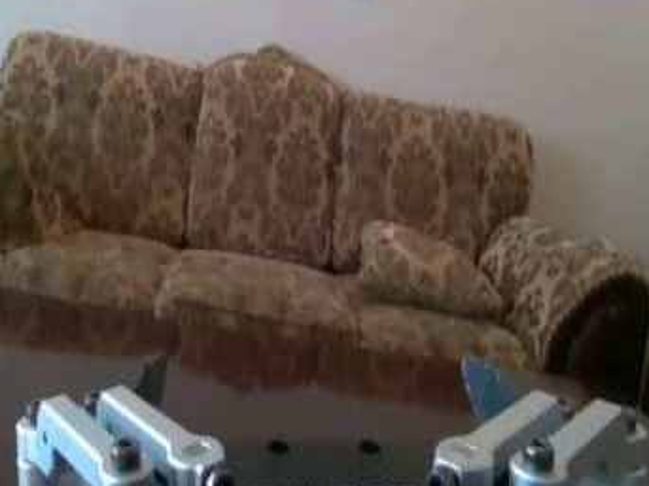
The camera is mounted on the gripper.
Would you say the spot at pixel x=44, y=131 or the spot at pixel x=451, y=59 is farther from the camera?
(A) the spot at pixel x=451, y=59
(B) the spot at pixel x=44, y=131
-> (A) the spot at pixel x=451, y=59
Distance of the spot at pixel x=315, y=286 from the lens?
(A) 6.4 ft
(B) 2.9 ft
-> (A) 6.4 ft
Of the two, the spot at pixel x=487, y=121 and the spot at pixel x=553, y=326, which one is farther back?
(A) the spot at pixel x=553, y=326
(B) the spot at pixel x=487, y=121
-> (B) the spot at pixel x=487, y=121
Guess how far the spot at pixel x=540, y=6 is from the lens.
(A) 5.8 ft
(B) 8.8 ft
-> (B) 8.8 ft
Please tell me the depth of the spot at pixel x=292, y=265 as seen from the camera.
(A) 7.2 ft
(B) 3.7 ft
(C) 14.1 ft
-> (A) 7.2 ft
